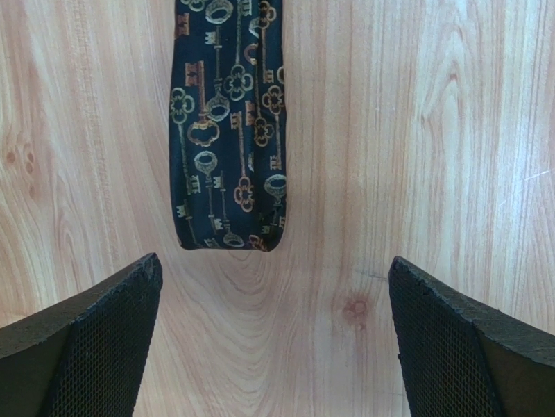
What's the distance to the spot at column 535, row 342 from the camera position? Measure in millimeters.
82 mm
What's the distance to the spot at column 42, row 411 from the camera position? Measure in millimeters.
74 mm
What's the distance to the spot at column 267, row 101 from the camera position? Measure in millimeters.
169 mm
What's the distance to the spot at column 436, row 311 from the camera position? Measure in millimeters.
104 mm
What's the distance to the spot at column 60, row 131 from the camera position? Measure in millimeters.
207 mm
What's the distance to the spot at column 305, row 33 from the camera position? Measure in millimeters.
172 mm
